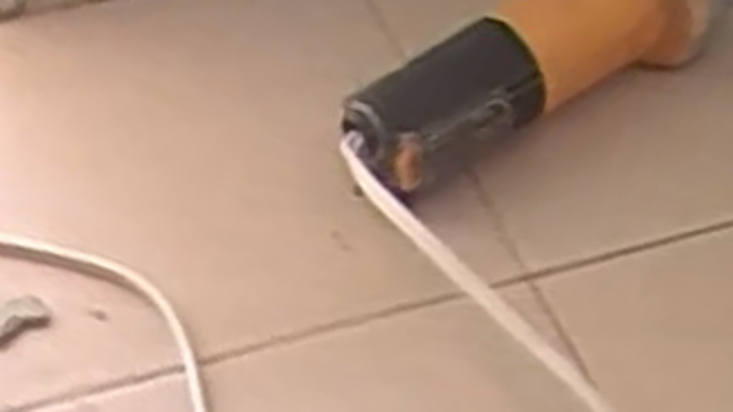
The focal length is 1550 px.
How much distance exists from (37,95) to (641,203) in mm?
322

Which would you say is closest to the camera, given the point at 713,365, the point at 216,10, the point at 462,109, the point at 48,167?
the point at 713,365

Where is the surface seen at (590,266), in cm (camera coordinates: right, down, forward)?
(10.0, 2.7, 68.8)

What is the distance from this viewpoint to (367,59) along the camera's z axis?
816 millimetres

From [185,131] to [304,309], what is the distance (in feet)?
0.550

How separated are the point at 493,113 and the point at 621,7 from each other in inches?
3.17

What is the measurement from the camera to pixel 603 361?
637 mm

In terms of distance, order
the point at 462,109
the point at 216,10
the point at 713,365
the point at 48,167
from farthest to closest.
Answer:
the point at 216,10, the point at 48,167, the point at 462,109, the point at 713,365

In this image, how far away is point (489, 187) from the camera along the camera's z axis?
0.733 metres

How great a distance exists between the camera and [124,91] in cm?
82.3

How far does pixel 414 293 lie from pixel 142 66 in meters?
0.252

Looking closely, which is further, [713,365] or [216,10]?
[216,10]

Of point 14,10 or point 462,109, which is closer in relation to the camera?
point 462,109

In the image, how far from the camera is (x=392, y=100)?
0.711 m

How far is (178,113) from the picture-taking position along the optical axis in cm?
80.9

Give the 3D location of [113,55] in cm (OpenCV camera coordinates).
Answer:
(-13.6, -8.1, 84.2)

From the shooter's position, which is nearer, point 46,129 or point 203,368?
point 203,368

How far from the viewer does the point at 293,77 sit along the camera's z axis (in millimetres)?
816

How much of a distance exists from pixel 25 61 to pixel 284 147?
0.512 ft

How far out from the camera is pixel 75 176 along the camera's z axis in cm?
77.1

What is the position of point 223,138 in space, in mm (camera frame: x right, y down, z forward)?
(-72, -34, 794)

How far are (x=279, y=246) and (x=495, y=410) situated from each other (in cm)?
14.1

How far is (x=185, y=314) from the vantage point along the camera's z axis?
67.4 centimetres
